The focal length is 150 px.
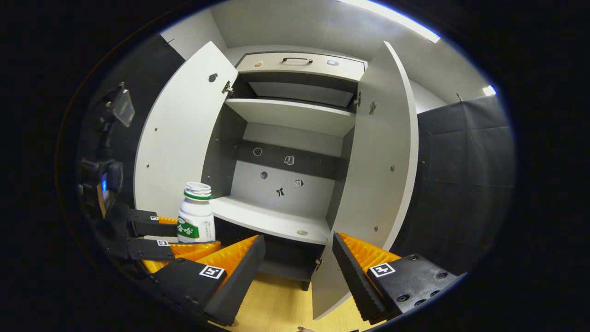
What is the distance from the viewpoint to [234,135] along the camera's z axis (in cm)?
60.5

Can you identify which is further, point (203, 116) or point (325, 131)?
point (325, 131)

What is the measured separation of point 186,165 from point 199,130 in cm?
13.0

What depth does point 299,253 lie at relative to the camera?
580mm

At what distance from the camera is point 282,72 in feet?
1.445

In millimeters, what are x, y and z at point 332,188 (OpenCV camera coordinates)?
(164, 98, 647)

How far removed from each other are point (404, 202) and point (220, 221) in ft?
2.360

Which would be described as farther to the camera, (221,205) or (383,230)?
(221,205)

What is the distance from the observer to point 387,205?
169 millimetres

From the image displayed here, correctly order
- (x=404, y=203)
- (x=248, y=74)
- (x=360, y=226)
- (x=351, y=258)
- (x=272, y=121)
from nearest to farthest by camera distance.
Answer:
(x=351, y=258), (x=404, y=203), (x=360, y=226), (x=248, y=74), (x=272, y=121)

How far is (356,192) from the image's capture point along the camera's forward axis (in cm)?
29.5

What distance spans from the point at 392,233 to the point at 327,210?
518 millimetres

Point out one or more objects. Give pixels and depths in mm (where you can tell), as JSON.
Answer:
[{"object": "small round disc", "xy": [302, 232], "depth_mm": 444}, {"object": "bottle", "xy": [195, 214]}]

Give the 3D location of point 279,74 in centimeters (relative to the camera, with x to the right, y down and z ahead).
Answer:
(-6.5, -41.8, 45.5)

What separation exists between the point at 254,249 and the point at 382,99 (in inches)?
13.56

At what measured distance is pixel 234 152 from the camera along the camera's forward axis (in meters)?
0.643

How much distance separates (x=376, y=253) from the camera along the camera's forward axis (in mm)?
86

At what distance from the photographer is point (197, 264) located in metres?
0.063
